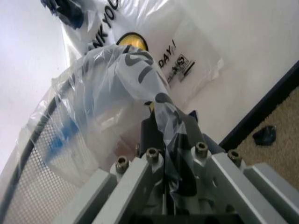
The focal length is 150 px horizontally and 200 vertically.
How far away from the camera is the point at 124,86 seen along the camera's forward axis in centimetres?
14.3

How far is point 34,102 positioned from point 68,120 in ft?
1.145

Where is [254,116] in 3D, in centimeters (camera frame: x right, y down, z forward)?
(32.4, 0.8, 45.9)

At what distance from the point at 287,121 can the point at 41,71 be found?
0.680 meters

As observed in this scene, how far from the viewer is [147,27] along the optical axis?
345 millimetres

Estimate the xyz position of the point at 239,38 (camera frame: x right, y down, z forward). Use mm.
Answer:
(228, -139, 373)

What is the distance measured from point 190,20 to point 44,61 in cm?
37.7

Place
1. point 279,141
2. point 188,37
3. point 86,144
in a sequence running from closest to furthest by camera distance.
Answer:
point 86,144 < point 188,37 < point 279,141

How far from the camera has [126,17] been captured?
13.29 inches

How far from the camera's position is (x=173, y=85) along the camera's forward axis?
0.415m

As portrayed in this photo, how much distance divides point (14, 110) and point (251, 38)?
2.222 feet

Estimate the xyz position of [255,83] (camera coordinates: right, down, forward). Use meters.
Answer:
(0.301, -0.062, 0.421)

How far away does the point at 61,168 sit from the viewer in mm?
199

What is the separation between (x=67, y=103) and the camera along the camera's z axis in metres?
0.180

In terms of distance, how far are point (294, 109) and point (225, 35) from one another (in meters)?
0.253

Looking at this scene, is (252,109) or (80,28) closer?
(80,28)

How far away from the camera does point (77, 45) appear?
36.7 centimetres

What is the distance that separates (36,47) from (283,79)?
2.169 feet

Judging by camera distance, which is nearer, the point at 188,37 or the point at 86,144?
the point at 86,144

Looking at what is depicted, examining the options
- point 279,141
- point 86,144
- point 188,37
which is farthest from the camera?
point 279,141

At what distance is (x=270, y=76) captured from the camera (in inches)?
16.24

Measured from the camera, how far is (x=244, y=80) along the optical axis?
0.417 meters
